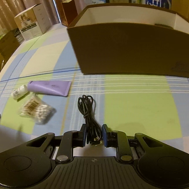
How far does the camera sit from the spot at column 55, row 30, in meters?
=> 0.481 m
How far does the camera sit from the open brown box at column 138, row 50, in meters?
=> 0.181 m
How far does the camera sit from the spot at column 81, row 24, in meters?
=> 0.229 m
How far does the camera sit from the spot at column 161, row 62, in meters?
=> 0.191 m
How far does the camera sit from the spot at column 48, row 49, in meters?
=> 0.368 m
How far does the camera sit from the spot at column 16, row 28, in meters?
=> 0.995 m
